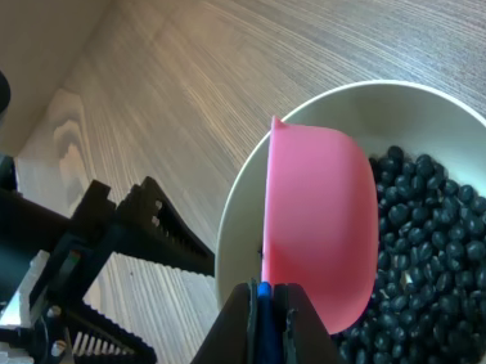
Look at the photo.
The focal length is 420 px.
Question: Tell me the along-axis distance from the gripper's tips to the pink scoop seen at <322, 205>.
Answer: 0.033 m

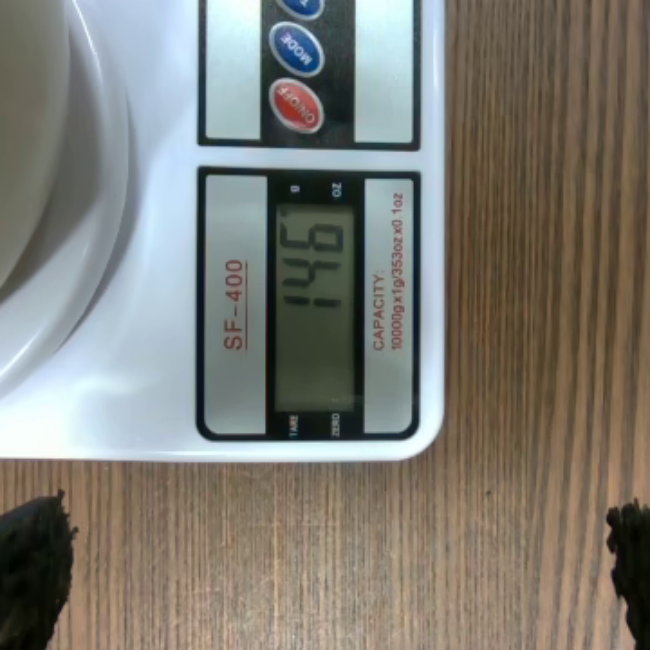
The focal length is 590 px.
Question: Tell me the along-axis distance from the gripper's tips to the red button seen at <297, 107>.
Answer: 0.086 m

